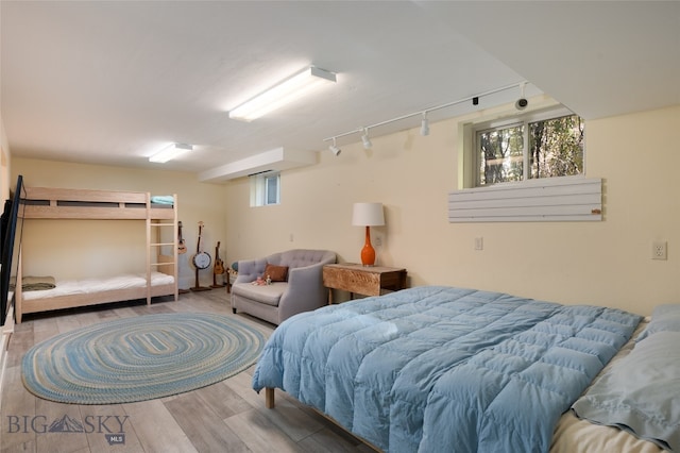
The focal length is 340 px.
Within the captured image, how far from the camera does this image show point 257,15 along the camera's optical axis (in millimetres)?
1752

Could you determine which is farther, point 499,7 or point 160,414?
point 160,414

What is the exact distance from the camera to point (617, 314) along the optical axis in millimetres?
2252

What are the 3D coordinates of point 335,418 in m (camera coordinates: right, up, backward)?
(-0.02, -0.98, -1.76)

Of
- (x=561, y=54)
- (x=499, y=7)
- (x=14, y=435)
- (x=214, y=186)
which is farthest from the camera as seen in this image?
(x=214, y=186)

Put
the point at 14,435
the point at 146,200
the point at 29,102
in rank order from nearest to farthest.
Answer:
1. the point at 14,435
2. the point at 29,102
3. the point at 146,200

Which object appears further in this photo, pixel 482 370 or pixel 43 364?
pixel 43 364

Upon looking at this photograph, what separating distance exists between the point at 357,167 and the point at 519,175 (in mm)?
1925

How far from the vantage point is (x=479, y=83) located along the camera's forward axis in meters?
2.59

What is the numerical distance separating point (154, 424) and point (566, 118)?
3877mm

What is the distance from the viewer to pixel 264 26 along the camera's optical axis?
1.84 meters

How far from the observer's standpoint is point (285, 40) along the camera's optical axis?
6.53 feet

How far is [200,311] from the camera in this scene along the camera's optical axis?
496cm

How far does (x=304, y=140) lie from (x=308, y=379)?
10.3 feet

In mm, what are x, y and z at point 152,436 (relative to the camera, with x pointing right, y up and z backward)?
(-1131, -1266, -2074)

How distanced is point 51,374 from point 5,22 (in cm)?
261

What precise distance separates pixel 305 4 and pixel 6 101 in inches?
115

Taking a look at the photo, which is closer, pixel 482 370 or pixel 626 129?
pixel 482 370

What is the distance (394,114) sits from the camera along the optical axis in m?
3.35

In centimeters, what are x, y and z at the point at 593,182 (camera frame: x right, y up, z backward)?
(192, 33, -261)

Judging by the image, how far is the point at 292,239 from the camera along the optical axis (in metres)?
5.46

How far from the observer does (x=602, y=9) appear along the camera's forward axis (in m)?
1.32

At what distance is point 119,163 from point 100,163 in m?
0.31
